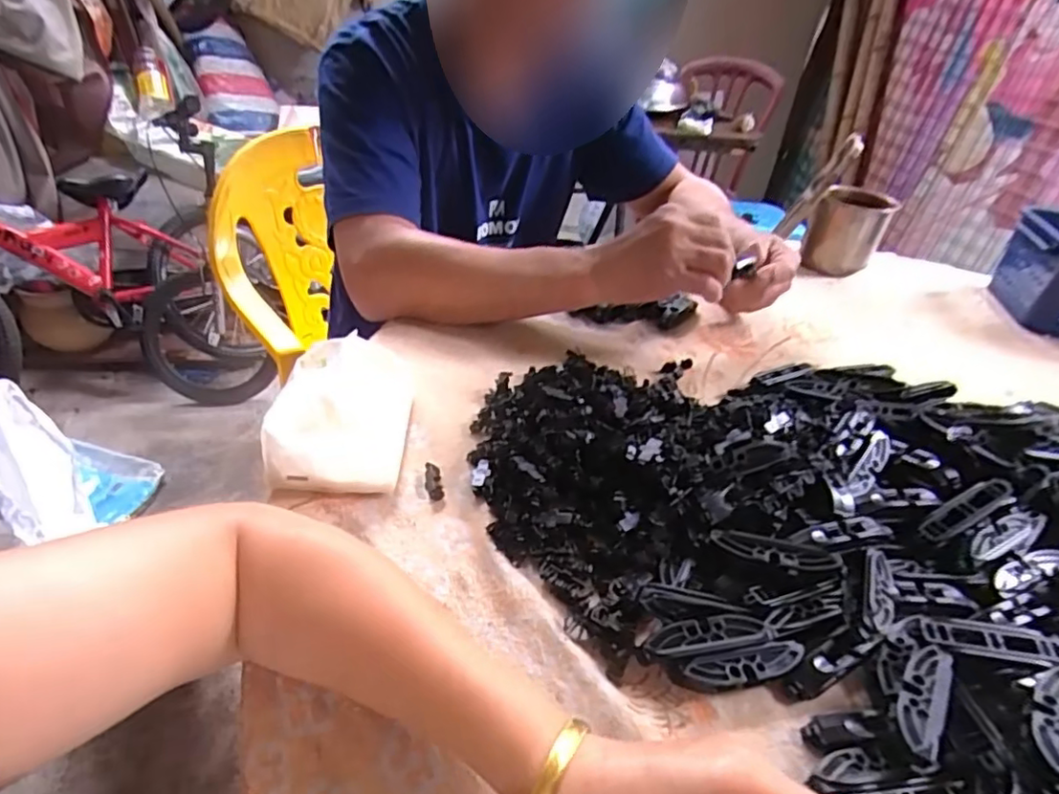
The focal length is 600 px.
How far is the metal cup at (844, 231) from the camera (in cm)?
81.5
